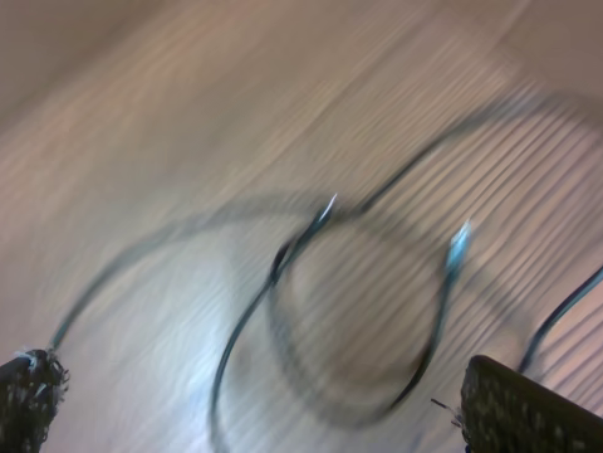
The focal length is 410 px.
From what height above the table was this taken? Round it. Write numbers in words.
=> Eleven inches.
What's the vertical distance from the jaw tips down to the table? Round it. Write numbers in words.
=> Seven inches.
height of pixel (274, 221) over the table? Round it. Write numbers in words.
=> Zero inches.
